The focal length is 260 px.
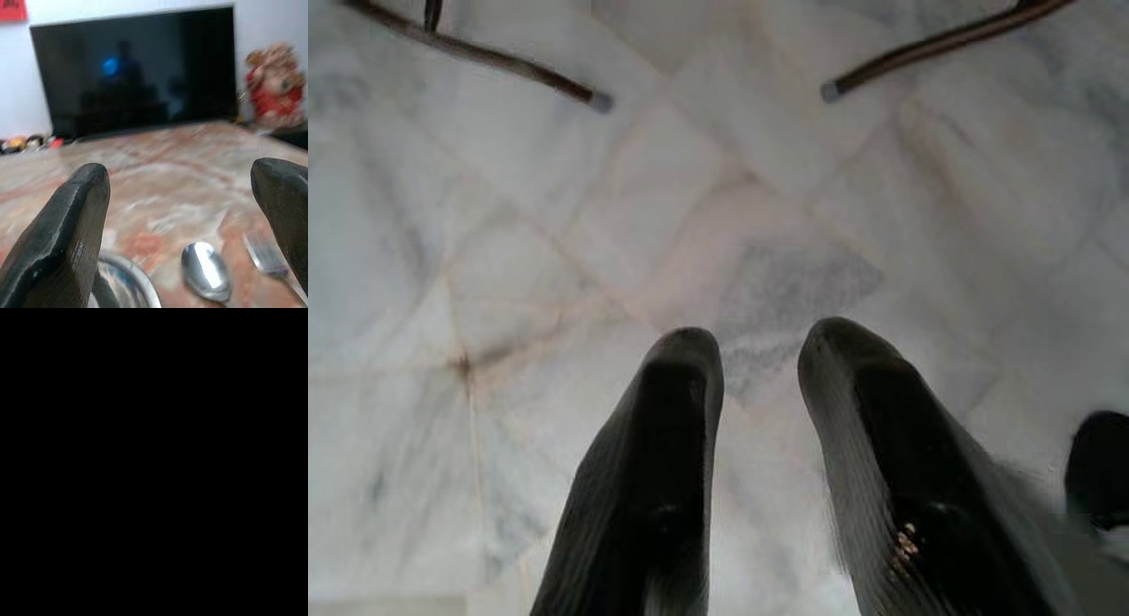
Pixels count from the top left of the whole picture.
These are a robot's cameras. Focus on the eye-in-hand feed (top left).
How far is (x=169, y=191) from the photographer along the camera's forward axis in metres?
0.43

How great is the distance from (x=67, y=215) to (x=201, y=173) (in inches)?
17.44

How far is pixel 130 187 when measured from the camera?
1.555 ft

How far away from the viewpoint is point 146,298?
0.18 meters

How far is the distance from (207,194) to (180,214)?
7.0 cm

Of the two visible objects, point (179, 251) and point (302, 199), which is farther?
point (179, 251)

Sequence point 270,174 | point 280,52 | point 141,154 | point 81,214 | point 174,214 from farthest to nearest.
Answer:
point 280,52 > point 141,154 > point 174,214 > point 270,174 > point 81,214

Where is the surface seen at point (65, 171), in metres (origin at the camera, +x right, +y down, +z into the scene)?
(-0.209, 0.042, 0.615)

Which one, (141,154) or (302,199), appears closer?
(302,199)

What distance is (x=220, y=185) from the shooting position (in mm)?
430

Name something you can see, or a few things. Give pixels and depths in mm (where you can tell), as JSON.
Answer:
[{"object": "spoon", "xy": [206, 270], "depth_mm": 227}, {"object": "fork", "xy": [270, 257], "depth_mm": 257}, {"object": "dark television", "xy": [136, 71]}]

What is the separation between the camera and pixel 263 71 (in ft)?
4.58

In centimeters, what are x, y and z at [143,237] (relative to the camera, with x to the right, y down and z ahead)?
(-1.3, 10.3, 31.9)

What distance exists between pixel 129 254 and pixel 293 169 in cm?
24.7

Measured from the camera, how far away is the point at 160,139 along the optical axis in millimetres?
796

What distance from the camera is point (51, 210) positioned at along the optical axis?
0.07 metres

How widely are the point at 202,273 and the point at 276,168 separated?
17.0 cm

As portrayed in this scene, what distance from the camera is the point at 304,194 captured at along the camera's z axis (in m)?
0.07
